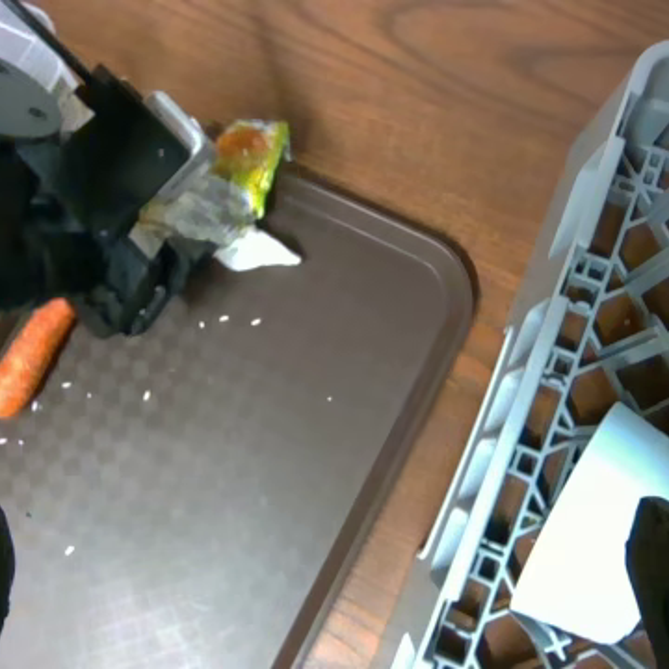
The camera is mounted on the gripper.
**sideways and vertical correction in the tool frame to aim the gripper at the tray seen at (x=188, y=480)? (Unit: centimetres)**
To line the gripper up with the tray seen at (x=188, y=480) in its own frame, it should move 9.0 centimetres to the left and 18.5 centimetres down.

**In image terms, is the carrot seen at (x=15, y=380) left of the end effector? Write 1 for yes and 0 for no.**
1

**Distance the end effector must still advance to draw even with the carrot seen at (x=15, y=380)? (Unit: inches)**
I'd say 10.9 inches.

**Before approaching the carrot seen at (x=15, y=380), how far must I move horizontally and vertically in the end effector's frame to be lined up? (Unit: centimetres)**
It's 20.5 centimetres to the left and 12.4 centimetres down in the gripper's frame.

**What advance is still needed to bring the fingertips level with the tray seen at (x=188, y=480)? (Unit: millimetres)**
Looks like 251 millimetres.

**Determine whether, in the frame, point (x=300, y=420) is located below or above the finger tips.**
In the frame, point (x=300, y=420) is above the finger tips.

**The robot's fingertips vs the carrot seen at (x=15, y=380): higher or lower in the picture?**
In the picture, the robot's fingertips appear lower than the carrot seen at (x=15, y=380).

